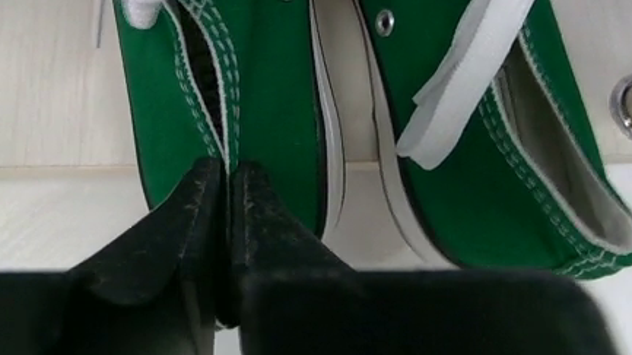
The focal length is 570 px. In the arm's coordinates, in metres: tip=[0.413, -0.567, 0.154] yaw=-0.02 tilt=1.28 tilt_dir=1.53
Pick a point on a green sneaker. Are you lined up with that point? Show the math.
Green sneaker: pixel (496, 180)
Spot straight below the gripper: (229, 169)
Offset right in the picture ≈ 0.071 m
Offset up in the picture ≈ -0.003 m
Picture right, in the arm's axes = (cos(yaw), sin(yaw)) = (cos(-0.02), sin(-0.02)) = (1.000, -0.020)
Picture up, in the arm's axes = (-sin(yaw), cos(yaw)) = (0.020, 1.000)
Move = offset right × picture right + offset up × picture up = 0.071 × (1.000, -0.020) + (-0.003) × (0.020, 1.000) = (0.071, -0.004) m
Target = tip + move = (0.413, -0.567) + (0.071, -0.004) = (0.484, -0.571) m
Distance to move = √(0.071² + (-0.004)²) = 0.071 m
Lined up (within 0.02 m)? 0.071 ≥ 0.02, so no
